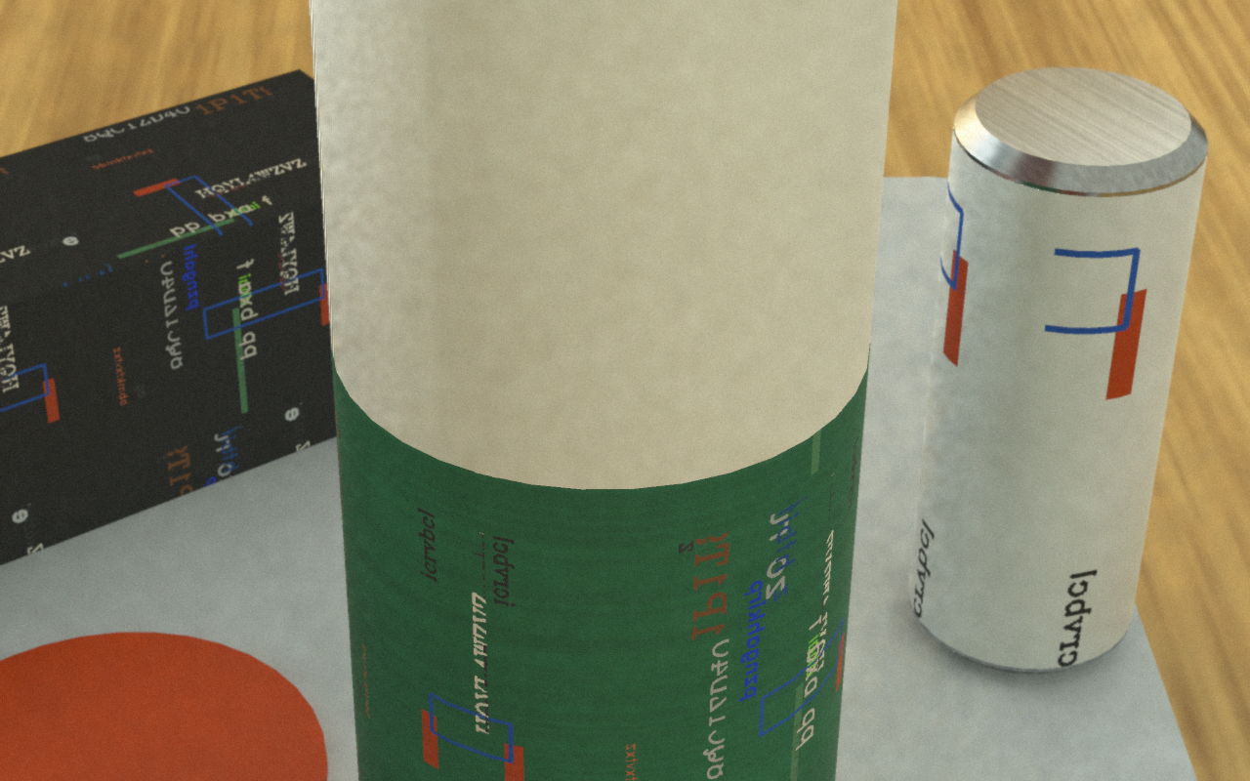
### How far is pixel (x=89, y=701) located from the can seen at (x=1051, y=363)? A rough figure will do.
23 centimetres.

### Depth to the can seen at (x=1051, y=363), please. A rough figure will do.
52 centimetres.

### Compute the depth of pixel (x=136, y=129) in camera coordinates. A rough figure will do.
64 centimetres.

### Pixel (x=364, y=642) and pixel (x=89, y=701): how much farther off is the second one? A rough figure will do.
14 centimetres.

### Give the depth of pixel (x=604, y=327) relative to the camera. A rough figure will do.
35 centimetres.

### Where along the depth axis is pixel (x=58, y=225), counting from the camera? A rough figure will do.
59 centimetres.

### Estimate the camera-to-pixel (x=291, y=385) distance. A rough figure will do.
63 centimetres.

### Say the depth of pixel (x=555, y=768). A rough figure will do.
40 centimetres.

